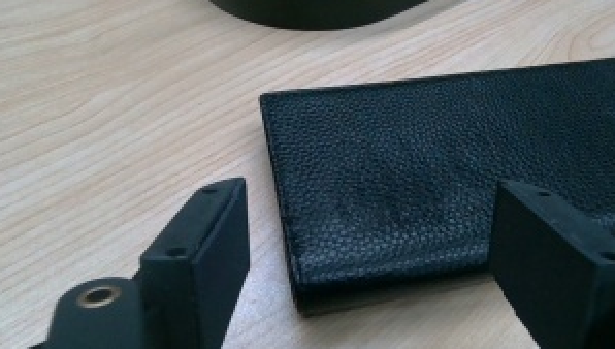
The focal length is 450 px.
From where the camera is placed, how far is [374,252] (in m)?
0.141

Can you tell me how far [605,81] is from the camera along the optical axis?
201mm

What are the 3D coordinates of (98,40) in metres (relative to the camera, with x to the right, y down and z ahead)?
(-0.111, -0.071, 0.244)

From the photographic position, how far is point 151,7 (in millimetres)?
268

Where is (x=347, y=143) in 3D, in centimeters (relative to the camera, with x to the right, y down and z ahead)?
(1.6, -1.2, 17.3)

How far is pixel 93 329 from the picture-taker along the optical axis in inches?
2.42

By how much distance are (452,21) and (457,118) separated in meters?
0.111

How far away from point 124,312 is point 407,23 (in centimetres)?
24.1

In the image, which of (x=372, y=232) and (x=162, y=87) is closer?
(x=372, y=232)

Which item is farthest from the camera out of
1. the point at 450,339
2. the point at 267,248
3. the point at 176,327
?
the point at 267,248

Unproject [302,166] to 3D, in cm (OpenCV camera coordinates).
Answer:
(-0.2, -0.3, 16.5)

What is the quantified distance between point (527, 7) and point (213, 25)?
19.4cm

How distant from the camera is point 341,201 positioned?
0.507 ft

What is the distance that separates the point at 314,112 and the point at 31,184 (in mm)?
113

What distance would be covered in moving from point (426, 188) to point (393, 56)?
107 mm

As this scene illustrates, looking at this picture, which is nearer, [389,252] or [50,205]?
[389,252]

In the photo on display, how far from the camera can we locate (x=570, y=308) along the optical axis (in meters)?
0.070

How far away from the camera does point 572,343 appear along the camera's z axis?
0.230ft

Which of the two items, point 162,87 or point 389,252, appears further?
point 162,87

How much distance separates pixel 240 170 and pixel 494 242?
112mm

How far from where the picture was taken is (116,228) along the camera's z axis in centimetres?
16.5

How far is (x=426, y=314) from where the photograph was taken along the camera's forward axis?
0.472ft

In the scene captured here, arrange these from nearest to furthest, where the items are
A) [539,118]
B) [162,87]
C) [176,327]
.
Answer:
[176,327] < [539,118] < [162,87]
